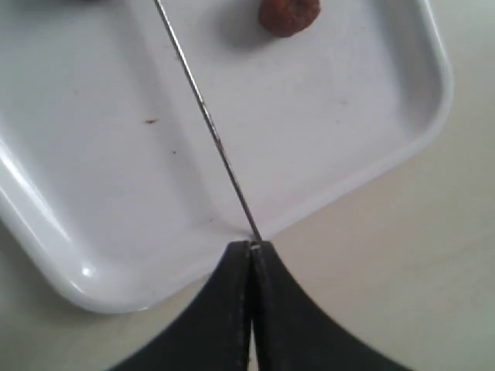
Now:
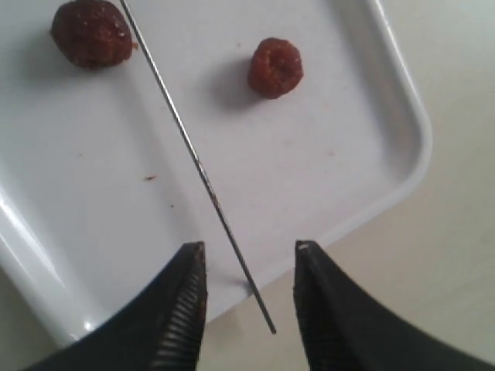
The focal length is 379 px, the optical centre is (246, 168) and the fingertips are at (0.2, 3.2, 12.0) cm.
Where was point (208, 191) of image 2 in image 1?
[212, 135]
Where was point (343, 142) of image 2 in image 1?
[357, 90]
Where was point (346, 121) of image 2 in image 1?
[363, 66]
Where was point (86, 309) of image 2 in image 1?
[84, 256]
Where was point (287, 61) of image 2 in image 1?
out of view
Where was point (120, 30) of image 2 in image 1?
out of view
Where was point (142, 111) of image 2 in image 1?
[143, 47]
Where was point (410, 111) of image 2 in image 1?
[432, 58]
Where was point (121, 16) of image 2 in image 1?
out of view
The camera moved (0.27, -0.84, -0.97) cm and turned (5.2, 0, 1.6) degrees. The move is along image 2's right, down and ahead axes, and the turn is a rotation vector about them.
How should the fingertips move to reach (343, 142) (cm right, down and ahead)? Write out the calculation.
In image 1: (357, 90)
Lens distortion: small
With the camera's turn undone = (357, 90) rotated by (-5.2, 0, -1.6) degrees = (354, 122)
Disparity in y = 122 - 142 = -20 px
Pixels from centre = 122 - 168 = -46 px
Depth = (focal length * move down - pixels from centre * move ahead) / disparity = (379 * (-0.84) - (-46) * (-0.97)) / (-20) = (-318.36 - 44.62) / (-20) = -362.98 / (-20) = 18.1 cm
Right of the camera = (x - centre x) * depth / focal length = (343 - 246) * 18.1 / 379 = 4.6 cm
Down from the camera = (y - centre y) * depth / focal length = (142 - 168) * 18.1 / 379 = -1.2 cm
Offset = (right, down, depth) - fingertips = (4.6, -1.2, 18.1) - (0.2, 3.2, 12.0) = (4.4, -4.4, 6.1) cm
Between the fingers? no
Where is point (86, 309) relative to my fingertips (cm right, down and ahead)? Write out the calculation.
In image 1: (84, 256)
Lens distortion: small
With the camera's turn undone = (84, 256) rotated by (-5.2, 0, -1.6) degrees = (83, 298)
Disparity in y = 298 - 309 = -11 px
Pixels from centre = 298 - 168 = 130 px
Depth = (focal length * move down - pixels from centre * move ahead) / disparity = (379 * (-0.84) - 130 * (-0.97)) / (-11) = (-318.36 - (-126.1)) / (-11) = -192.26 / (-11) = 17.5 cm
Right of the camera = (x - centre x) * depth / focal length = (86 - 246) * 17.5 / 379 = -7.4 cm
Down from the camera = (y - centre y) * depth / focal length = (309 - 168) * 17.5 / 379 = 6.5 cm
Offset = (right, down, depth) - fingertips = (-7.4, 6.5, 17.5) - (0.2, 3.2, 12.0) = (-7.6, 3.3, 5.5) cm
Between the fingers? no
